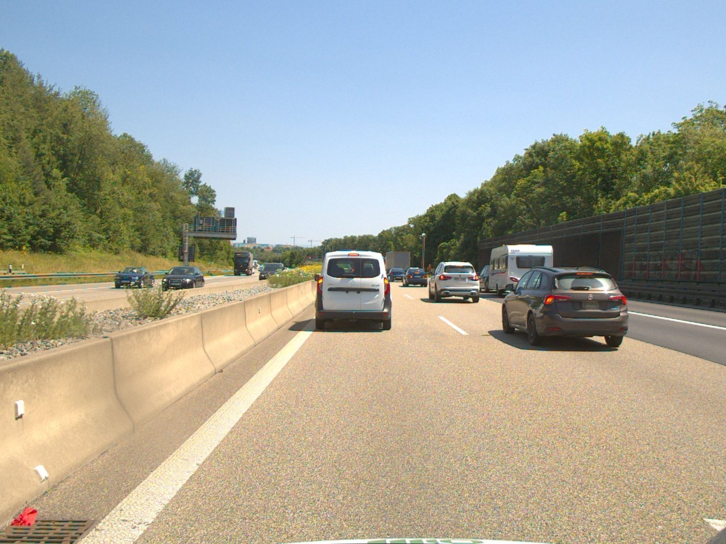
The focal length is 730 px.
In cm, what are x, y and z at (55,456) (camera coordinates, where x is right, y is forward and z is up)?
(-207, 502, -118)

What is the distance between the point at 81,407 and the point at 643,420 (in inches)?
204

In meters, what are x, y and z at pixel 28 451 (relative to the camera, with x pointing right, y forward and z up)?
(-2.14, 4.77, -1.10)

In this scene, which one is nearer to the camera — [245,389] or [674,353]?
[245,389]

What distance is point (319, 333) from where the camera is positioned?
15726 millimetres

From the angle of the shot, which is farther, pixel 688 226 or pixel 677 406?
pixel 688 226

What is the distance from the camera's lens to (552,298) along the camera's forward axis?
43.6 feet

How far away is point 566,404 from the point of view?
784 centimetres

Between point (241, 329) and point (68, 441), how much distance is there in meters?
7.57

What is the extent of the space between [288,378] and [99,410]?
3.73 meters

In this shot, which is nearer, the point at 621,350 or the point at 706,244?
the point at 621,350

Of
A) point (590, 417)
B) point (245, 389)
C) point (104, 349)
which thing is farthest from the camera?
point (245, 389)

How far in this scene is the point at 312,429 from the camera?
6.63 meters

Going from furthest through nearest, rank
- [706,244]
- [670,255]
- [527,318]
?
[670,255] → [706,244] → [527,318]

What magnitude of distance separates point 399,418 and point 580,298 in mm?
6813

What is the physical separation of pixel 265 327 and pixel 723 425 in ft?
32.9

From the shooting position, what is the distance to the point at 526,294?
15.1m

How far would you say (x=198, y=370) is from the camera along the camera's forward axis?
916cm

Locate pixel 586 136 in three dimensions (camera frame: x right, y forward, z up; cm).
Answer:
(2081, 6738, 1201)

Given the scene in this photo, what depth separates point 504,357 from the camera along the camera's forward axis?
1185cm

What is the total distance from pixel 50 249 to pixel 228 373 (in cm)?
6748

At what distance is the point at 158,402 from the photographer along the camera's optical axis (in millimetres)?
7282

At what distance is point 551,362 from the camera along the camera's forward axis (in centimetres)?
1127
